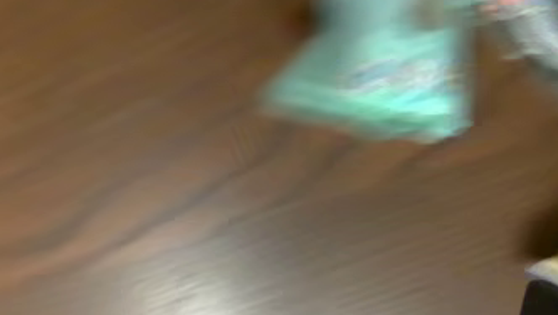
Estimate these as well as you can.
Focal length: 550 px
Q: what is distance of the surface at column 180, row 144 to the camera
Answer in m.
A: About 0.244 m.
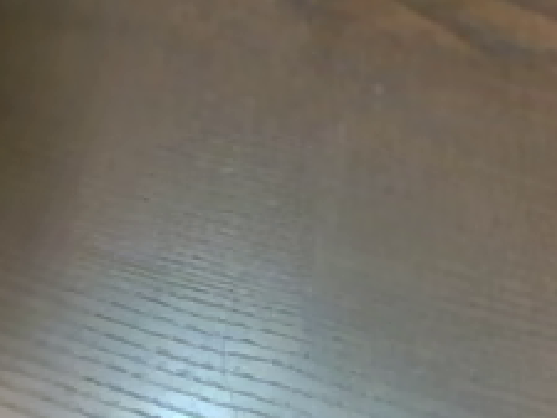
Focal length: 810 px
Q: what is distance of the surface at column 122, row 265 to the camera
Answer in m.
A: About 0.310 m.
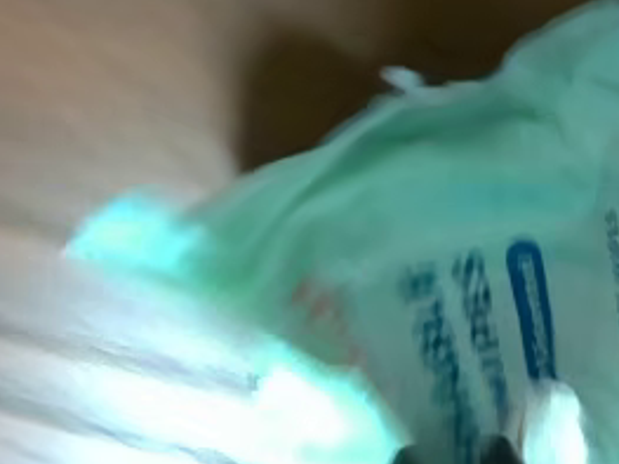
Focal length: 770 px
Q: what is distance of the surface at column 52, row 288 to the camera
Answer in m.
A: About 0.138 m.
